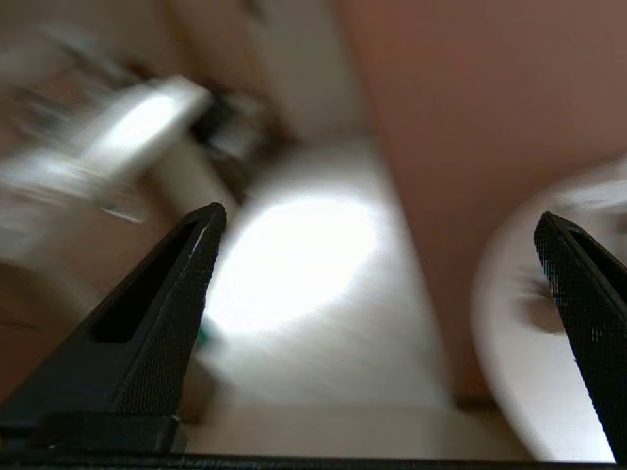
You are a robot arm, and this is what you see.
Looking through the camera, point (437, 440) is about 48 in away.
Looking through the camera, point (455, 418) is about 49 in away.
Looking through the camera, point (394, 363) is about 58 in away.
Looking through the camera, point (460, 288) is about 38 in away.
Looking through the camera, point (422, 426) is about 50 in away.
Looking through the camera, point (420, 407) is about 52 in away.
